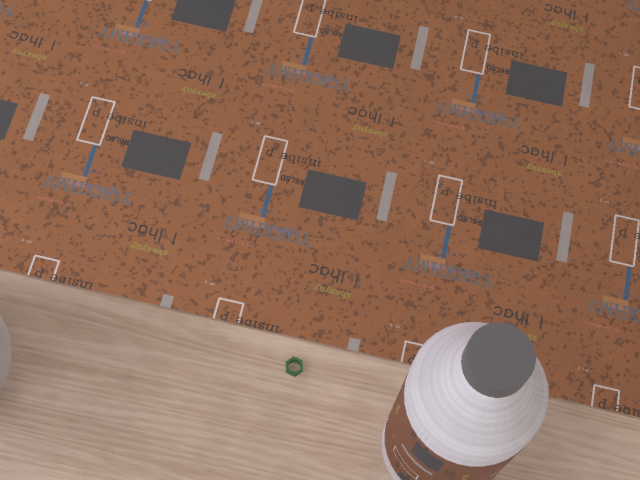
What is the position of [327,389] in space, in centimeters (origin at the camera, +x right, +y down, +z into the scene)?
(0.4, 8.6, 63.3)

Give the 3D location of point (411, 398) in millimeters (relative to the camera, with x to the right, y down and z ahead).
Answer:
(43, 74, 513)

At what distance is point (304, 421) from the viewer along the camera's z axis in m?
0.625

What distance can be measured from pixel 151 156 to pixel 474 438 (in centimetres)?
107.1

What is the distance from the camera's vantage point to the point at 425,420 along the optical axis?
1.663 ft

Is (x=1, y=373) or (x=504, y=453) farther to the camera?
(x=1, y=373)

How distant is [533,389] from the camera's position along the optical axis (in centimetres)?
50.0

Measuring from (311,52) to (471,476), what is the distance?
112.0 cm

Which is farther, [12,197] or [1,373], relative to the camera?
[12,197]

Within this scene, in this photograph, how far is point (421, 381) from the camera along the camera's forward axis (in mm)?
509

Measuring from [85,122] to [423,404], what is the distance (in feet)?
3.627

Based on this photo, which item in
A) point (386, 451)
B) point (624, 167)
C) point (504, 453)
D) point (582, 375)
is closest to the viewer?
point (504, 453)

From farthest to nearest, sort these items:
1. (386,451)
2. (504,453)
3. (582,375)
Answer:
(582,375)
(386,451)
(504,453)

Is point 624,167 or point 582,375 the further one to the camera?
point 624,167

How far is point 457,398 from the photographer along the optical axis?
0.491 m

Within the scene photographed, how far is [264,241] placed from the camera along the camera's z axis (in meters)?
1.464

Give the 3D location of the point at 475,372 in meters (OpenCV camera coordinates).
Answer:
(0.066, 0.056, 0.468)

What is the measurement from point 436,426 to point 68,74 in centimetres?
116.7

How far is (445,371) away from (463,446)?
0.036 meters

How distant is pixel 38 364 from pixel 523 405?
28.6 cm

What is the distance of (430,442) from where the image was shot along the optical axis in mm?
514

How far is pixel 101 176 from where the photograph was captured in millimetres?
1489

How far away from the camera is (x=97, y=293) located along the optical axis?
649mm
